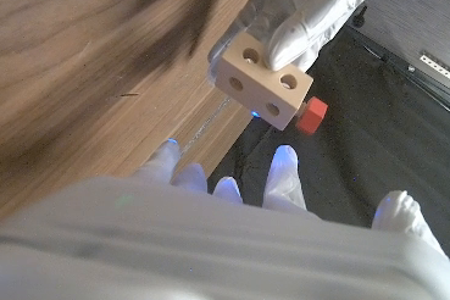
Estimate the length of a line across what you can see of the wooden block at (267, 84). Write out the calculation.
Physical size ~ 6.8 cm
Edges: (222, 54), (300, 107)
Size in the image = sqrt((300 - 222)**2 + (107 - 54)**2) = 94 px
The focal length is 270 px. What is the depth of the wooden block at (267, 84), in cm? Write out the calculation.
Depth = focal length * physical size / size in the image = 270 * 6.8 / 94 = 19.5 cm
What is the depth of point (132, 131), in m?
0.28
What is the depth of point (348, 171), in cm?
81.9
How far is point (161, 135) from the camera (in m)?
0.34
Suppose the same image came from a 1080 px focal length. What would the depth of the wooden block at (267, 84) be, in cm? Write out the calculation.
Depth = focal length * physical size / size in the image = 1080 * 6.8 / 94 = 78.1 cm
